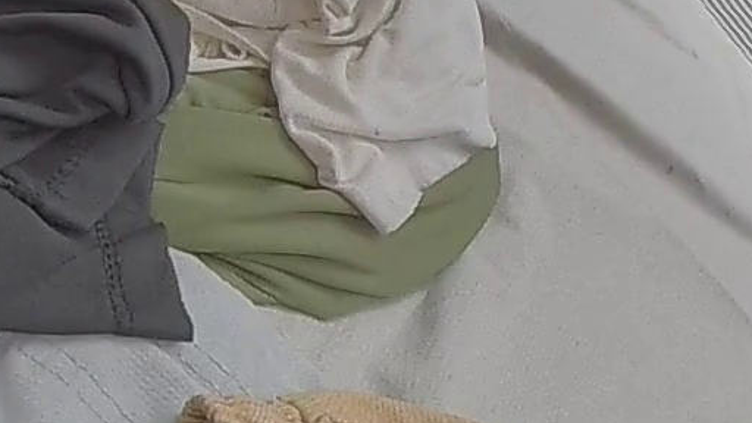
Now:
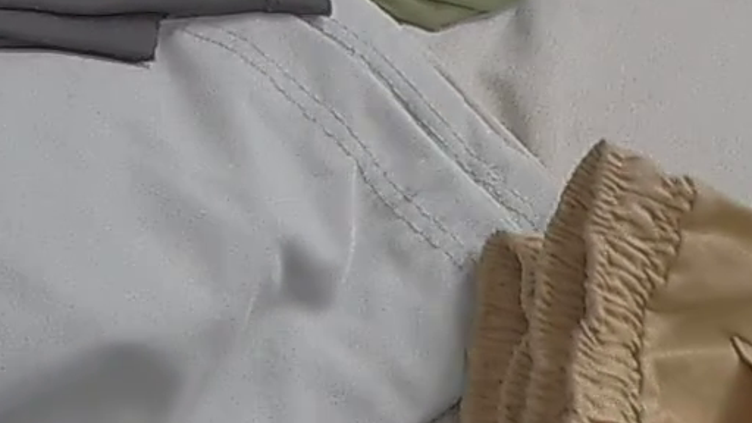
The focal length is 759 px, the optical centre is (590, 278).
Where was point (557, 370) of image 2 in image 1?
moved
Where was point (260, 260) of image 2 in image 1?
out of view
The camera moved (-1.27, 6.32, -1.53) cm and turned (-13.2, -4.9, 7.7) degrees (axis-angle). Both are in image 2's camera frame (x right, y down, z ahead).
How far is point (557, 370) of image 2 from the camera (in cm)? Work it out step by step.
Same point in image 1: it moved, so can't triangulate
Estimated depth ≈ 18.9 cm
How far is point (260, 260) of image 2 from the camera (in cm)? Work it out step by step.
Same point in image 1: out of view, so can't triangulate
Estimated depth ≈ 17.1 cm
